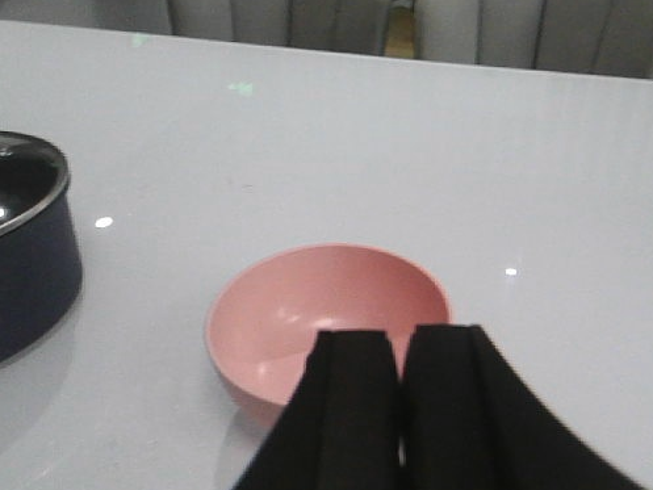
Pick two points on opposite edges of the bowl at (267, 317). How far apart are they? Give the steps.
Real size: about 13.0 cm
Edges: (210, 350), (436, 283)
Size in pixels = sqrt((436 - 210)^2 + (350 - 283)^2) = 236 px
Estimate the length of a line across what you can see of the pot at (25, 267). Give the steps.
Real size: about 14.9 cm
Edges: (24, 135), (24, 347)
Size in pixels = 347 - 135 = 212 px
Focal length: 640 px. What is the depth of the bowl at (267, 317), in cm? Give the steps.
Depth = focal length * real size / size in pixels = 640 * 13.0 / 236 = 35.3 cm
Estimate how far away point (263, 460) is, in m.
0.08
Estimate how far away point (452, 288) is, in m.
0.46
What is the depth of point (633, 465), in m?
0.34
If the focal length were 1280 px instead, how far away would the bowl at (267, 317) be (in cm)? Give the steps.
Depth = focal length * real size / size in pixels = 1280 * 13.0 / 236 = 70.5 cm
